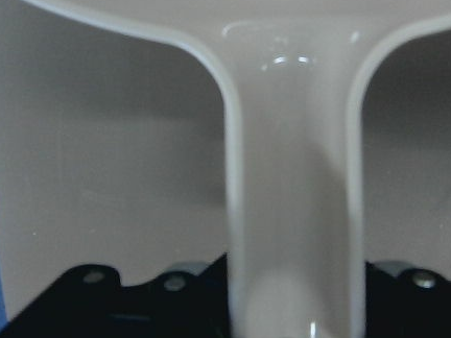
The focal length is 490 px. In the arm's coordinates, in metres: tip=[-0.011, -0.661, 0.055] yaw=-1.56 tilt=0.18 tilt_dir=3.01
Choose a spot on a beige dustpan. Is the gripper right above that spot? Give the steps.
Beige dustpan: at (292, 182)
Where the gripper would land: (282, 235)
Gap right in the image ≈ 0.003 m
Gap up in the image ≈ 0.019 m
Image right, in the arm's axes = (cos(yaw), sin(yaw)) = (cos(-1.56), sin(-1.56)) = (0.011, -1.000)
Image up, in the arm's axes = (-sin(yaw), cos(yaw)) = (1.000, 0.011)
Move = gap right * image right + gap up * image up = 0.003 * (0.011, -1.000) + 0.019 * (1.000, 0.011) = (0.019, -0.003) m
Goal = tip + move = (-0.011, -0.661) + (0.019, -0.003) = (0.008, -0.664) m
Length of the move = sqrt(0.019^2 + (-0.003)^2) = 0.019 m
Lined up (within 0.02 m)? 0.019 < 0.02, so yes
